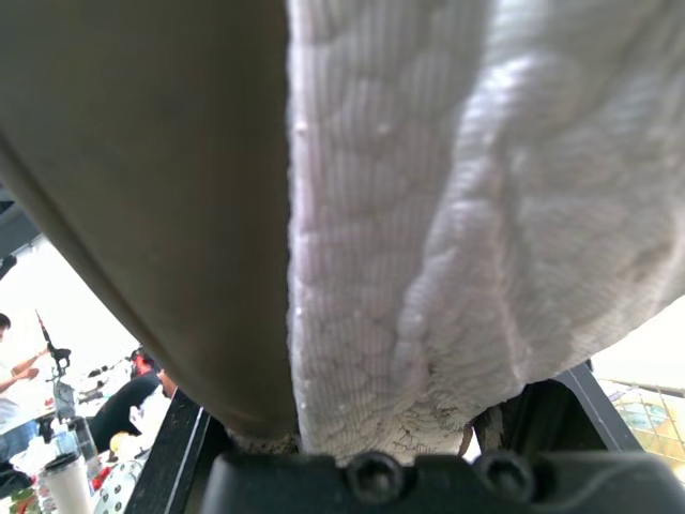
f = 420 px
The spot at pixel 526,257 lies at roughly 7 centimetres from the camera.
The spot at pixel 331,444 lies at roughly 7 centimetres from the camera.
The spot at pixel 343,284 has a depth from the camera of 7 centimetres.
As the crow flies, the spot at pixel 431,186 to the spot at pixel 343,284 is 2 centimetres.
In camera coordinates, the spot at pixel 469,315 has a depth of 7 centimetres.
